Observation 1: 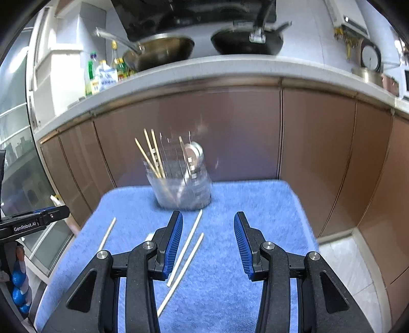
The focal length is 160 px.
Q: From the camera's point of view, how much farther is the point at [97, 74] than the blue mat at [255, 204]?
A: 12.3 centimeters.
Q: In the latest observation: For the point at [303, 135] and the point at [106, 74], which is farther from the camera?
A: The point at [106, 74].
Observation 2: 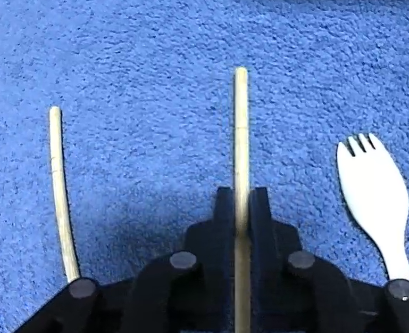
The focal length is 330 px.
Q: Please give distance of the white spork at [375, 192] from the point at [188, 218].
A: 7.5 centimeters.
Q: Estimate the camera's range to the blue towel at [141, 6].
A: 15.8 centimeters.
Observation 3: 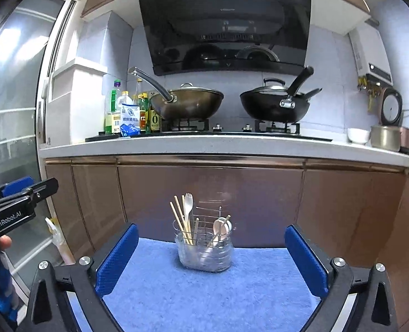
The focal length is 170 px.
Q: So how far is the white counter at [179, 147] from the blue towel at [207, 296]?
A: 38.1 centimeters.
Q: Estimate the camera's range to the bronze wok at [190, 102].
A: 62.6 centimeters.
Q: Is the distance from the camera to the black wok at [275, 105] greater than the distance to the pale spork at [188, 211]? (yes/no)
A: Yes.
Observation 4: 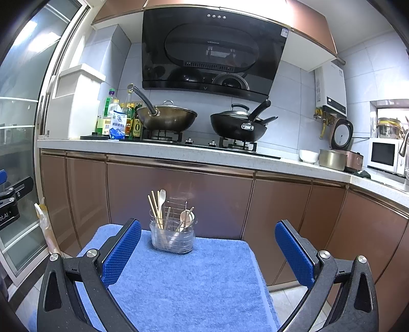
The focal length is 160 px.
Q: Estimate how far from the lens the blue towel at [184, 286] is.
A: 34.0 centimeters.
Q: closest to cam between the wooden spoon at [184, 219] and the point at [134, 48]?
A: The wooden spoon at [184, 219].
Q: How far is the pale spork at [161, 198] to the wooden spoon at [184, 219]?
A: 10.9 centimeters.
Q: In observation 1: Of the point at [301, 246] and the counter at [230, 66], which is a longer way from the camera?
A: The counter at [230, 66].
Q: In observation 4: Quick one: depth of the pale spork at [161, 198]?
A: 49.8 centimeters.
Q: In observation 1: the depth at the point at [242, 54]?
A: 47.6 centimeters.
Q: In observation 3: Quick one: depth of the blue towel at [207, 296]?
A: 31.5 centimeters.
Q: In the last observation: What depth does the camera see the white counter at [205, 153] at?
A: 52.1 centimeters.
